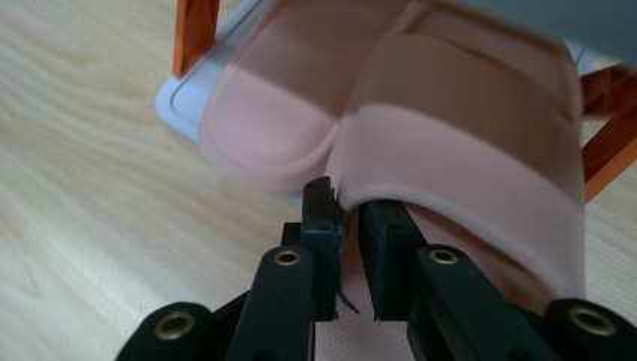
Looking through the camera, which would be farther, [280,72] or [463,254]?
[280,72]

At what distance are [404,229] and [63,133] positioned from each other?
0.242 m

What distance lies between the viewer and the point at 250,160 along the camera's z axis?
0.180 metres

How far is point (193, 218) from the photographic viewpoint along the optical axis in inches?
7.80

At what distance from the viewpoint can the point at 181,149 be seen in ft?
0.703

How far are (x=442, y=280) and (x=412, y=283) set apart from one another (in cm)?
1.4

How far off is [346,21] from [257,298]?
0.618 feet

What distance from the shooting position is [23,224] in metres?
0.195

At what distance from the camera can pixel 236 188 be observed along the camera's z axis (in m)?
0.205

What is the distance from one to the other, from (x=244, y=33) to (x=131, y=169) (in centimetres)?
12.4

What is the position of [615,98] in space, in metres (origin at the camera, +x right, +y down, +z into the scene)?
(0.142, -0.039, 0.154)

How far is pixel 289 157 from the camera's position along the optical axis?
18.0cm

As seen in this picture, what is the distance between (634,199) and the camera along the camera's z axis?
0.206m

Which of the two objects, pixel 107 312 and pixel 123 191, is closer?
pixel 107 312

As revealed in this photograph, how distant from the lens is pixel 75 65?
0.782ft

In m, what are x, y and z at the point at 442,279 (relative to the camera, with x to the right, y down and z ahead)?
(0.025, 0.019, 0.064)

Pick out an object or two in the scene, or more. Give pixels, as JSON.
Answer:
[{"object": "pink slipper", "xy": [467, 143]}]

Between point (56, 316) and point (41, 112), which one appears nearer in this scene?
point (56, 316)
